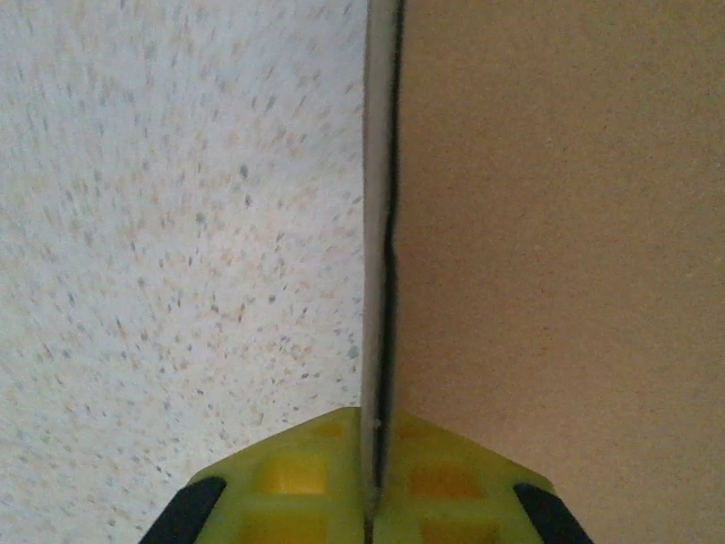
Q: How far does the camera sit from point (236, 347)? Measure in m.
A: about 0.182 metres
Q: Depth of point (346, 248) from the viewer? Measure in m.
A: about 0.171 metres
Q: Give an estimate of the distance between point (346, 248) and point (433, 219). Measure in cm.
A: about 3.5 centimetres
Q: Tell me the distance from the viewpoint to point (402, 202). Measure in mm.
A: about 160 millimetres
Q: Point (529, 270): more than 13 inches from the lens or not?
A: nope
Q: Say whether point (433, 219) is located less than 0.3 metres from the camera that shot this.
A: yep
